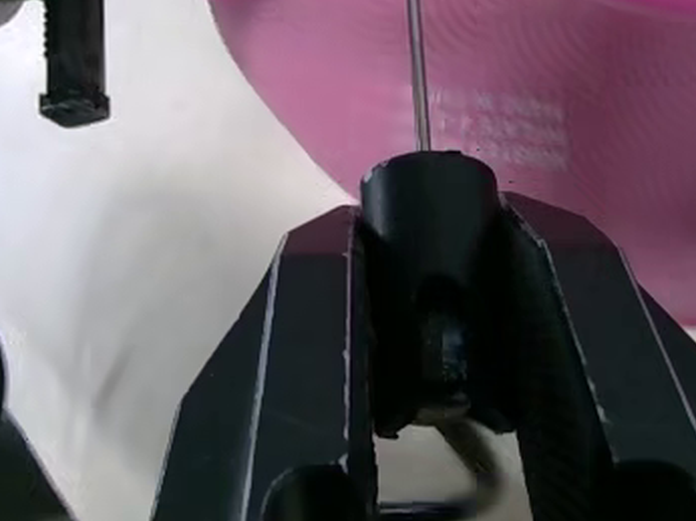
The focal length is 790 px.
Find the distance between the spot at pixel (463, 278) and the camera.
Depth: 8.5 cm.
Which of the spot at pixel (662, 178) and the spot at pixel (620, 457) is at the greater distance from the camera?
The spot at pixel (662, 178) lies farther out.
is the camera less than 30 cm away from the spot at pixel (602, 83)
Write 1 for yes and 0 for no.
1
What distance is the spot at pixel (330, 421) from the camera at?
Its depth is about 6.3 cm.
